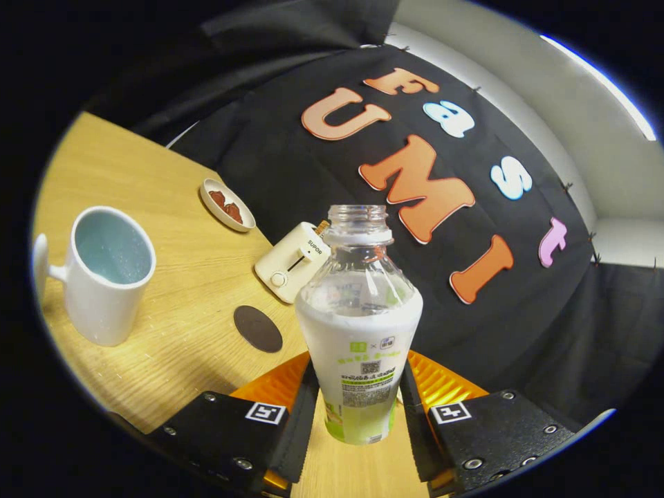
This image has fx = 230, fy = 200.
In this photo, of the uncapped bottle at 359,325 and the spot at pixel 319,132, the more distant one is the spot at pixel 319,132.
From the viewpoint of this photo, the spot at pixel 398,190 is 651 mm away.
Between the spot at pixel 238,350 and the spot at pixel 368,300, the one that comes first in depth is the spot at pixel 368,300.
The spot at pixel 449,349 is at a depth of 648 mm.
The camera is separated from the spot at pixel 413,259 by 655 mm.
Relative to the camera, the spot at pixel 523,133 sits at a depth of 629 mm.
